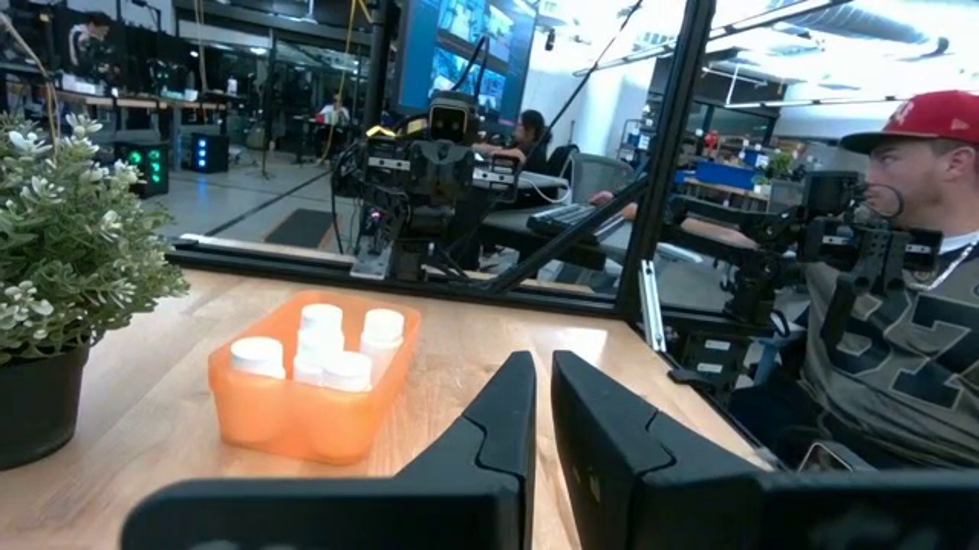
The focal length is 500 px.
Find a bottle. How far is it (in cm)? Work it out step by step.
Location: (383, 336)
Edge pixels: (360, 344), (398, 349)
Size in the image = sqrt((398 - 360)**2 + (349 - 344)**2) = 38 px
Physical size ~ 3.6 cm
Distance = focal length * physical size / size in the image = 500 * 3.6 / 38 = 47.4 cm
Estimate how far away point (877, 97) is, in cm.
441.0
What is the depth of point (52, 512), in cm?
29.1
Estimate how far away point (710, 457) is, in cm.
6.0
